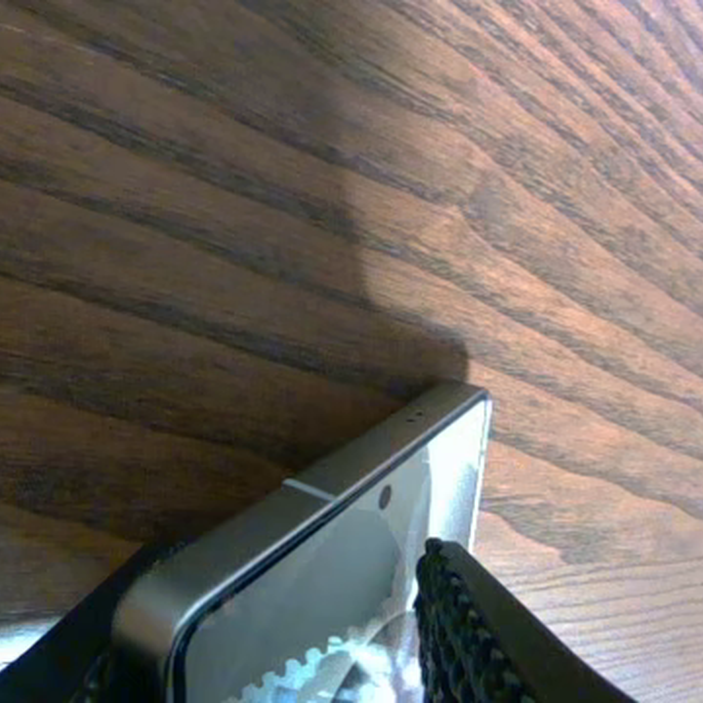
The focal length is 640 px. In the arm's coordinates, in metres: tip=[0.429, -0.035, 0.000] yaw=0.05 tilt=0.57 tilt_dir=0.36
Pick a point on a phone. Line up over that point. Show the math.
Phone: pixel (268, 618)
Where the gripper would land: (295, 576)
Offset right in the image ≈ -0.013 m
Offset up in the image ≈ 0.009 m (measured in the arm's xy plane; from this camera angle, the point appears below the landing spot)
Image right, in the arm's axes = (cos(yaw), sin(yaw)) = (cos(0.05), sin(0.05)) = (0.999, 0.050)
Image up, in the arm's axes = (-sin(yaw), cos(yaw)) = (-0.050, 0.999)
Move = offset right × image right + offset up × image up = -0.013 × (0.999, 0.050) + 0.009 × (-0.050, 0.999) = (-0.013, 0.008) m
Target = tip + move = (0.429, -0.035) + (-0.013, 0.008) = (0.416, -0.027) m
Length of the move = √((-0.013)² + 0.008²) = 0.015 m
Lined up before moving (within 0.02 m)? 0.015 < 0.02, so yes
